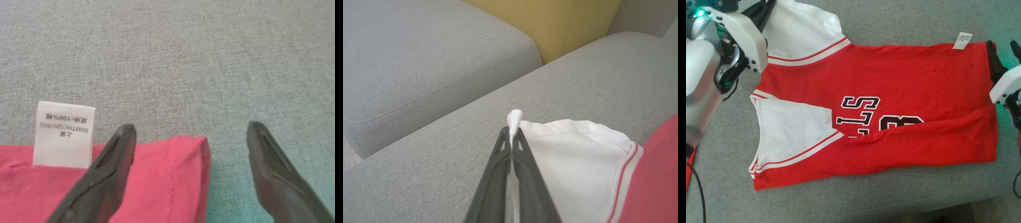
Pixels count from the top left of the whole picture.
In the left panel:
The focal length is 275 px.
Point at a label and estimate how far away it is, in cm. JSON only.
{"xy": [63, 134], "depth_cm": 12.6}
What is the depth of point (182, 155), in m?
0.126
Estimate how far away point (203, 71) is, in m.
0.173
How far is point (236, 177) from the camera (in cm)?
13.5
